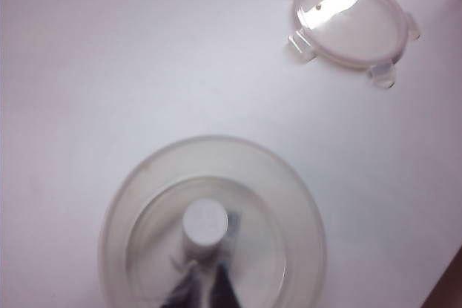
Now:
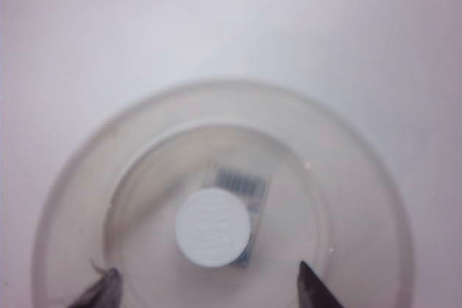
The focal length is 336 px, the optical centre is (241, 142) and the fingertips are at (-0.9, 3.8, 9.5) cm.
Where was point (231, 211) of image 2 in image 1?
[216, 212]
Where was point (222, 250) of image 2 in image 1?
[211, 234]
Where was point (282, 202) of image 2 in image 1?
[250, 230]
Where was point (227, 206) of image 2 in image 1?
[214, 209]
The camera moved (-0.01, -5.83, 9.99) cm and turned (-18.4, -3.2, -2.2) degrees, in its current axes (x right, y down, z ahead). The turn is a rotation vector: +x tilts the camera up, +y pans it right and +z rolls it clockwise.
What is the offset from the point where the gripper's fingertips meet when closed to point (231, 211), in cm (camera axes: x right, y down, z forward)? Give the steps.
Match in image 1: (216, 212)
Lens distortion: small
Corrected for the turn = (216, 212) rotated by (18.4, 3.2, 2.2) degrees = (235, 102)
Parallax in y = 102 - 211 = -109 px
Pixels from centre = 102 - 142 = -40 px
Depth = (focal length × move down - pixels from centre × move ahead) / parallax = (336 × (-5.83) - (-40) × 9.99) / (-109) = (-1958.88 - (-399.6)) / (-109) = -1559.28 / (-109) = 14.3 cm
Right of the camera = (x - centre x) × depth / focal length = (231 - 241) × 14.3 / 336 = -0.4 cm
Down from the camera = (y - centre y) × depth / focal length = (211 - 142) × 14.3 / 336 = 2.9 cm
From the fingertips = (right, down, depth) - fingertips = (-0.4, 2.9, 14.3) - (-0.9, 3.8, 9.5) = (0.5, -0.9, 4.8) cm
Between the fingers? no
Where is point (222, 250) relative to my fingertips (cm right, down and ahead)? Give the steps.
Match in image 1: (211, 234)
Lens distortion: small
Corrected for the turn = (211, 234) rotated by (18.4, 3.2, 2.2) degrees = (229, 123)
Parallax in y = 123 - 250 = -127 px
Pixels from centre = 123 - 142 = -19 px
Depth = (focal length × move down - pixels from centre × move ahead) / parallax = (336 × (-5.83) - (-19) × 9.99) / (-127) = (-1958.88 - (-189.81)) / (-127) = -1769.07 / (-127) = 13.9 cm
Right of the camera = (x - centre x) × depth / focal length = (222 - 241) × 13.9 / 336 = -0.8 cm
Down from the camera = (y - centre y) × depth / focal length = (250 - 142) × 13.9 / 336 = 4.5 cm
From the fingertips = (right, down, depth) - fingertips = (-0.8, 4.5, 13.9) - (-0.9, 3.8, 9.5) = (0.1, 0.7, 4.4) cm
Between the fingers? no
